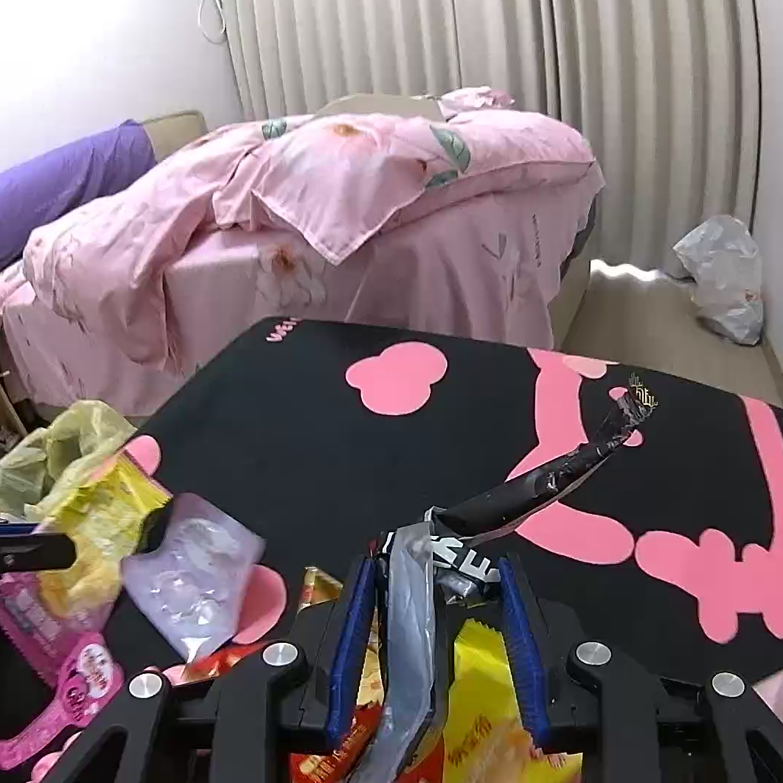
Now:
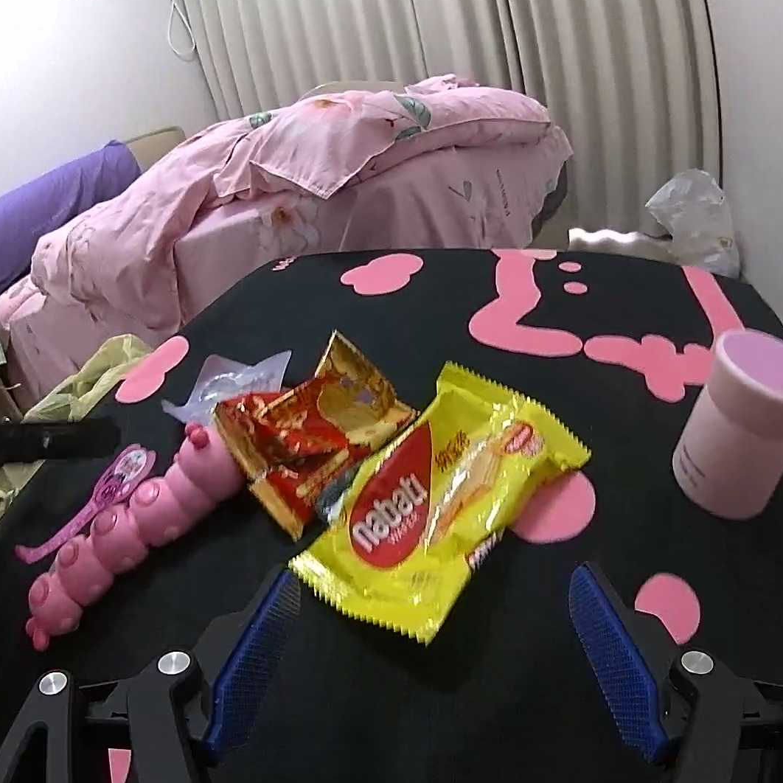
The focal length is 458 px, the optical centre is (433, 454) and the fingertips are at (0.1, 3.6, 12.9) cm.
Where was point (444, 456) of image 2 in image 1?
[460, 751]
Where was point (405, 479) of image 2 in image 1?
out of view
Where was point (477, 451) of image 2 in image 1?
[498, 741]
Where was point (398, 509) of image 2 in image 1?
out of view
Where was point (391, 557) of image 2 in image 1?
out of view
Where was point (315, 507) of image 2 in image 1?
out of view
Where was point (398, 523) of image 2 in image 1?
out of view
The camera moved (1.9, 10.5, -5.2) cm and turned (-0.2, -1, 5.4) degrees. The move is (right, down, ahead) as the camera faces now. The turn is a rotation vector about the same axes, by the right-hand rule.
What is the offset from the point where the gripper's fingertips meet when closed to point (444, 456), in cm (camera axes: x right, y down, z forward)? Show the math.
Same point in image 1: (460, 751)
Lens distortion: too large to triangulate
Depth ≈ 19.0 cm
Right of the camera = (x - centre x) · depth / focal length = (444 - 433) · 19.0 / 458 = 0.5 cm
Down from the camera = (y - centre y) · depth / focal length = (456 - 454) · 19.0 / 458 = 0.1 cm
Offset = (right, down, depth) - fingertips = (0.5, 0.1, 19.0) - (0.1, 3.6, 12.9) = (0.4, -3.5, 6.1) cm
Would closing now pinch that exact spot? no
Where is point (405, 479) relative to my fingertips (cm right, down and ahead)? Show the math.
Same point in image 1: out of view, so can't triangulate
Depth ≈ 18.0 cm
Right of the camera = (x - centre x) · depth / focal length = (405 - 433) · 18.0 / 458 = -1.1 cm
Down from the camera = (y - centre y) · depth / focal length = (479 - 454) · 18.0 / 458 = 1.0 cm
Offset = (right, down, depth) - fingertips = (-1.1, 1.0, 18.0) - (0.1, 3.6, 12.9) = (-1.2, -2.6, 5.1) cm
Would closing now pinch that exact spot? no
